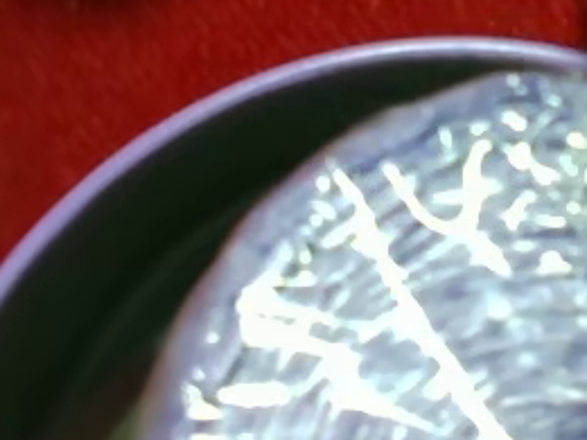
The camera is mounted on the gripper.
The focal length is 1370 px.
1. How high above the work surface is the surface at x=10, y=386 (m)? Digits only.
0.024
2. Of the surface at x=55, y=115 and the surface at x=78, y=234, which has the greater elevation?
surface at x=78, y=234
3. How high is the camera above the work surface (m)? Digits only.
0.219
